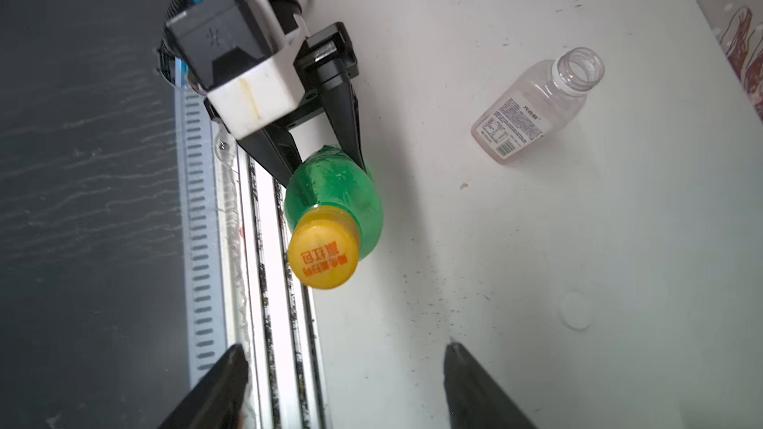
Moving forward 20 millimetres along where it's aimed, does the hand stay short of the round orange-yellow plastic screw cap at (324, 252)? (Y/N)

Y

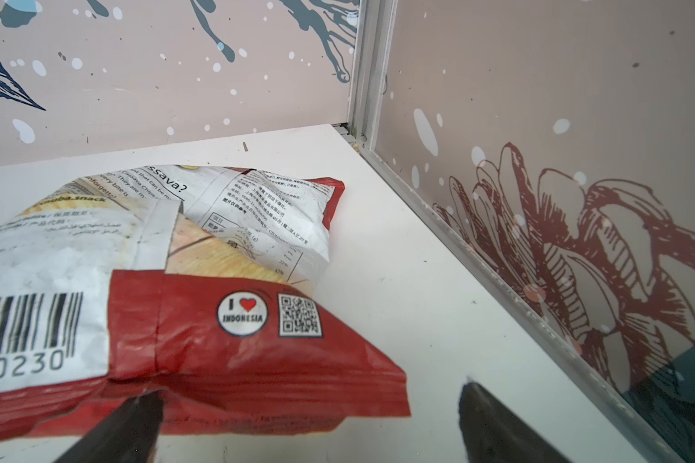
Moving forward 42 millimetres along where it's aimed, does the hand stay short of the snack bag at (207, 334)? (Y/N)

N

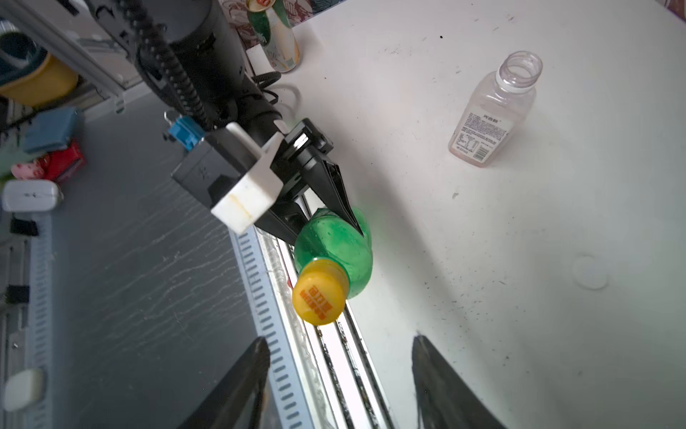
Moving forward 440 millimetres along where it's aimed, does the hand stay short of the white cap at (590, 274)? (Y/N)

N

